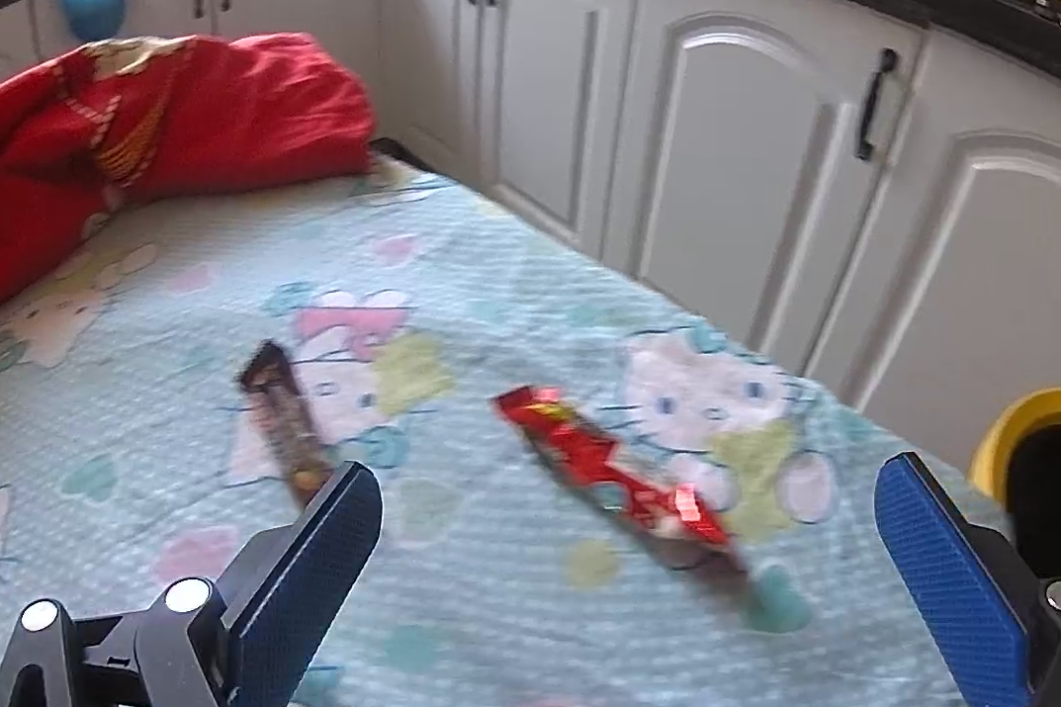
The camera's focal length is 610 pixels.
Width of the red foil wrapper near (590,458) please. Report lengths in cm. Tell me briefly.
=> About 2.3 cm, judging by the image.
Which sits further from the lens, the red foil wrapper near (590,458) or the red blanket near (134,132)? Tell me briefly.
=> Farther: the red blanket
